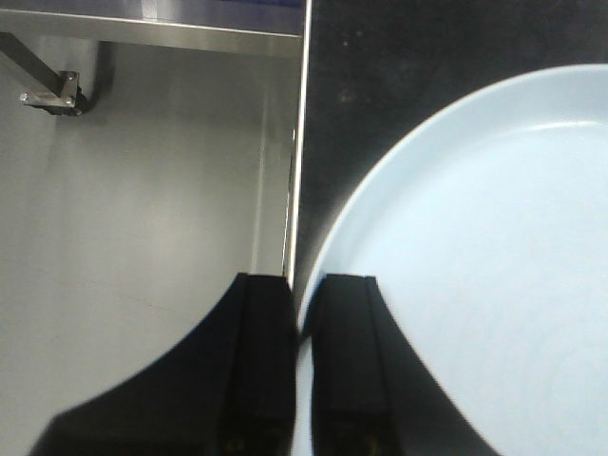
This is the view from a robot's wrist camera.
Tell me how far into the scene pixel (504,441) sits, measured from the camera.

around 14.4 cm

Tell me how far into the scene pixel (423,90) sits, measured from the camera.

around 17.1 cm

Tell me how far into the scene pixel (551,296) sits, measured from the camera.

around 15.2 cm

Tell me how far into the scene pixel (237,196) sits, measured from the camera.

around 96.7 cm

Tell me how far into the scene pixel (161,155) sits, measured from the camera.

around 98.2 cm

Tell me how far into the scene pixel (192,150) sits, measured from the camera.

around 98.6 cm

